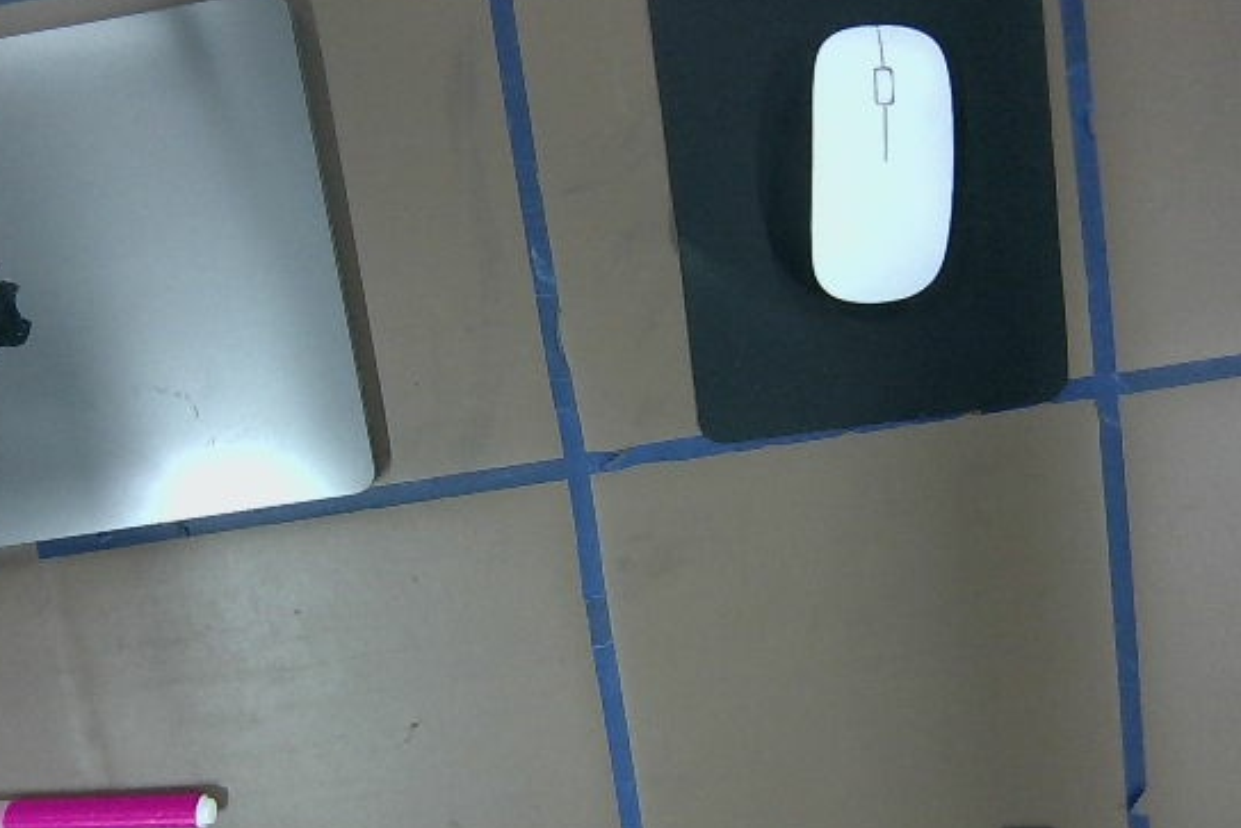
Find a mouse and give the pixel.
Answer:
881,165
